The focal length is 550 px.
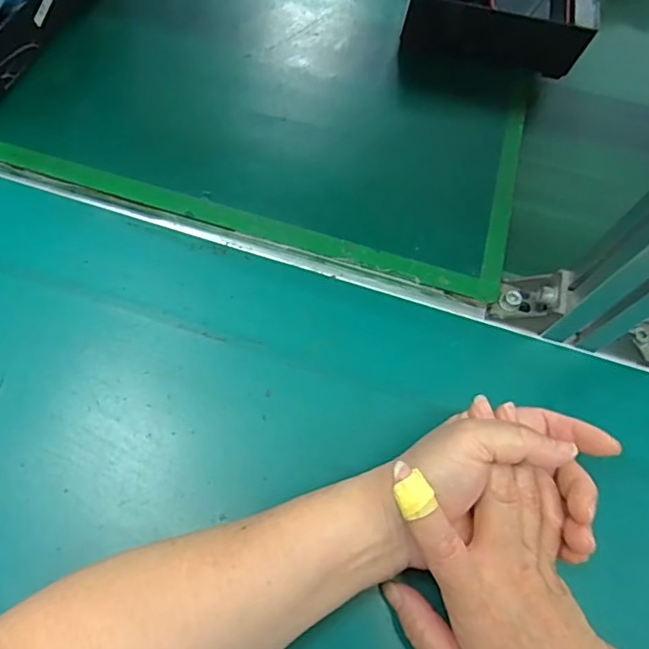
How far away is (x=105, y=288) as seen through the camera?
1.356ft

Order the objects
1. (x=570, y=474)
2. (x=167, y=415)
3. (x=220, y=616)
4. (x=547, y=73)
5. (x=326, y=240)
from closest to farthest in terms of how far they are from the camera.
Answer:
(x=220, y=616)
(x=570, y=474)
(x=167, y=415)
(x=326, y=240)
(x=547, y=73)

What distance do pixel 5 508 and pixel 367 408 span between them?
0.824ft

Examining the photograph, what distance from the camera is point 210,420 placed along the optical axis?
0.39 metres

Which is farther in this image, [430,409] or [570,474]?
[430,409]

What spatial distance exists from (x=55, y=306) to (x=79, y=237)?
2.39 inches

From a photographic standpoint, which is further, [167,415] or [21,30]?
[21,30]

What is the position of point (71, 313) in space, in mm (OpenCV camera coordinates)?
(-195, -9, 405)

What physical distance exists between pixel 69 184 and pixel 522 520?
402mm

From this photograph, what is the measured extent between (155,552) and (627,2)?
0.70m

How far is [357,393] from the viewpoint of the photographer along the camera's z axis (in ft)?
1.34

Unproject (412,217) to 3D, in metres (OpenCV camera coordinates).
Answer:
(0.069, -0.088, 0.451)

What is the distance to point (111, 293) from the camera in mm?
412

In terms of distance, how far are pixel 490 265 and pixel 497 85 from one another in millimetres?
192

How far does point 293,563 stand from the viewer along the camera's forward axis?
0.30 meters

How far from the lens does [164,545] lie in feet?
1.01

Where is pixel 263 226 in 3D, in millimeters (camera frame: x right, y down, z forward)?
(-50, -79, 430)

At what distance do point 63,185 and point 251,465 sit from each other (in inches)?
10.75

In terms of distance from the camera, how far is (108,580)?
0.29m

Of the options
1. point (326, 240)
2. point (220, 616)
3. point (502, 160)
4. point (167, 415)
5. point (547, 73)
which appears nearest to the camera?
point (220, 616)

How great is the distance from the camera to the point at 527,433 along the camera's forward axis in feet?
1.02

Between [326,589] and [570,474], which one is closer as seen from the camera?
[326,589]

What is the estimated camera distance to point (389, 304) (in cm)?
42.8
